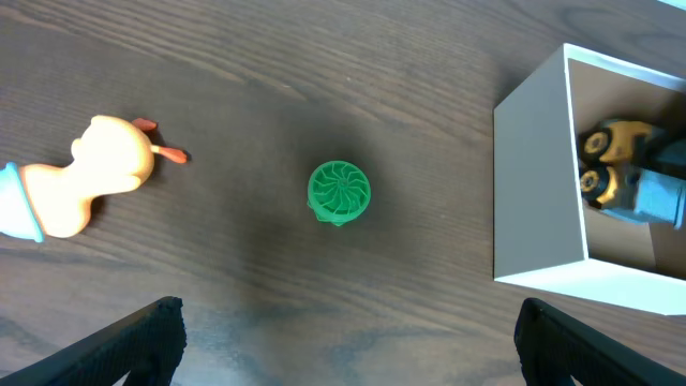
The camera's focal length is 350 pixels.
- Given the gripper's current pointing direction, how far ahead of the fingertips is the yellow duck toy seen at x=48, y=193?
- About 0.131 m along the axis.
- Given the gripper's current pointing direction, how far ahead of the fingertips is the green round toy seen at x=339, y=191?
- About 0.183 m along the axis.
- Given the gripper's current pointing direction, how far ahead of the fingertips is the box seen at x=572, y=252?
- About 0.124 m along the axis.
- For this frame, decide whether the end effector is aligned with the green round toy seen at x=339, y=191 to within 0.04 m.
- No
- Which side of the fingers is the box on, and how far over?
- 0.156 m to the right, more or less.
- Tell me the sideways offset of the yellow duck toy seen at x=48, y=193 relative to the end effector.
- Estimate: 0.194 m to the left.
